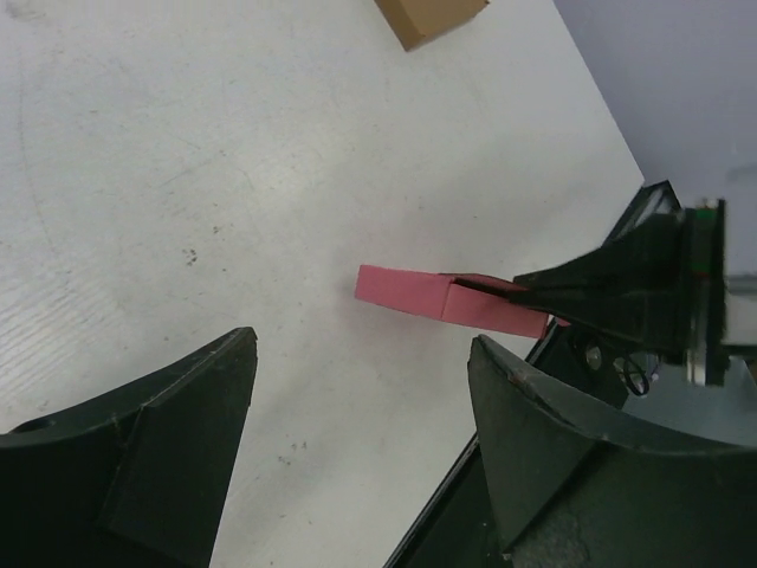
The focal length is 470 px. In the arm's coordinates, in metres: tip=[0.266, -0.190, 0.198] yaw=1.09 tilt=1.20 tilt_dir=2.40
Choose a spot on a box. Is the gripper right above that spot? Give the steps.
Box: pixel (416, 20)
Where the gripper would land: (209, 370)
Gap right in the image: about 0.153 m
Gap up in the image: about 0.332 m
Image right, in the arm's axes = (cos(yaw), sin(yaw)) = (cos(1.09), sin(1.09)) = (0.462, 0.887)
Image up, in the arm's axes = (-sin(yaw), cos(yaw)) = (-0.887, 0.462)
Move = gap right * image right + gap up * image up = 0.153 * (0.462, 0.887) + 0.332 * (-0.887, 0.462) = (-0.224, 0.289) m
Goal = tip + move = (0.266, -0.190) + (-0.224, 0.289) = (0.042, 0.099) m
Length of the move = sqrt((-0.224)^2 + 0.289^2) = 0.366 m
Lined up (within 0.02 m)? 0.366 >= 0.02, so no
